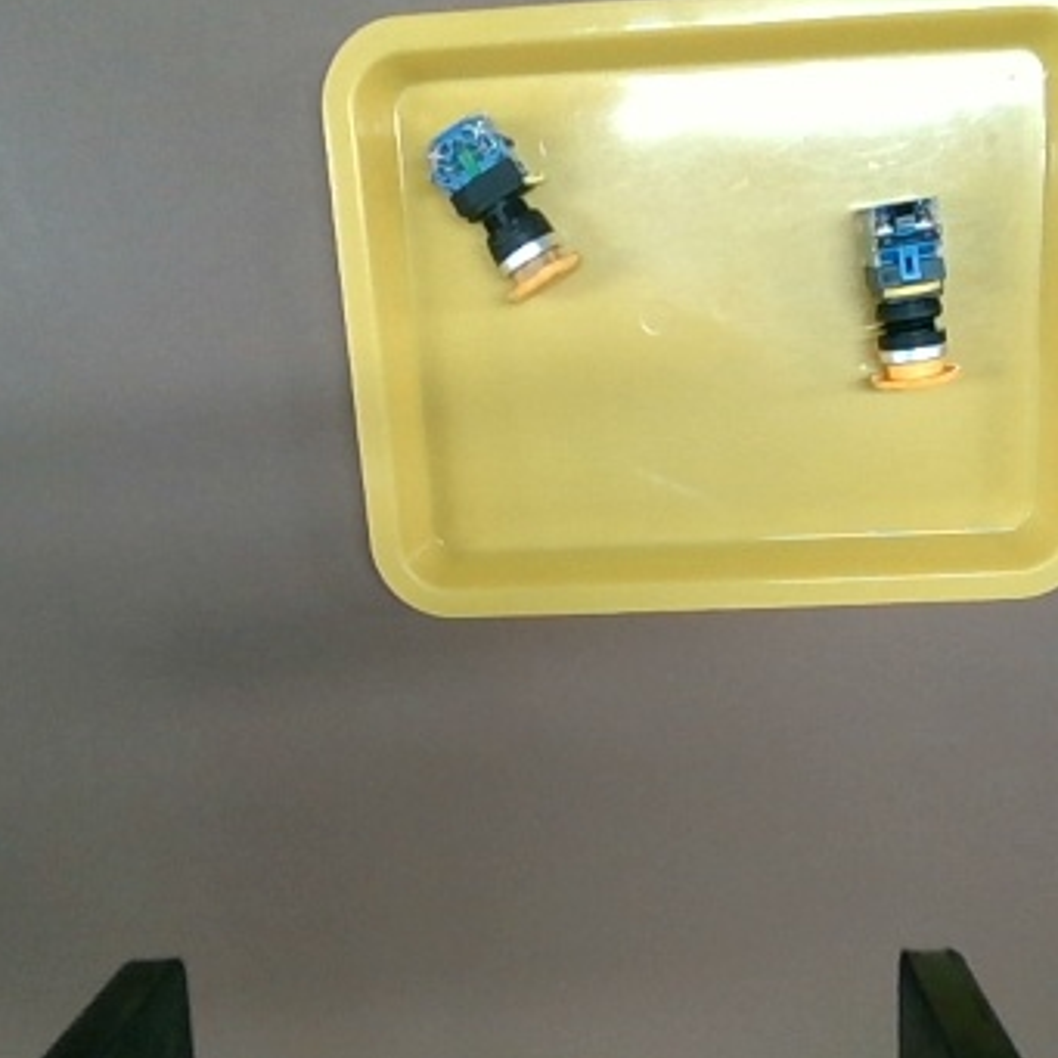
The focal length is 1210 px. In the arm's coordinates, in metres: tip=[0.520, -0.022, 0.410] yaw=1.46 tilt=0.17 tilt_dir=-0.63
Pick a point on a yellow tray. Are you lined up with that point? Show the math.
Yellow tray: pixel (650, 439)
Spot straight below the gripper: (665, 439)
Gap right in the image ≈ -0.008 m
Gap up in the image ≈ 0.000 m
Image right, in the arm's axes = (cos(yaw), sin(yaw)) = (cos(1.46), sin(1.46)) = (0.111, 0.994)
Image up, in the arm's axes = (-sin(yaw), cos(yaw)) = (-0.994, 0.111)
Move = gap right × image right + gap up × image up = -0.008 × (0.111, 0.994) + 0.000 × (-0.994, 0.111) = (-0.001, -0.008) m
Target = tip + move = (0.520, -0.022) + (-0.001, -0.008) = (0.519, -0.030) m
Distance to move = √((-0.001)² + (-0.008)²) = 0.008 m
Lined up (within 0.02 m)? 0.008 < 0.02, so yes
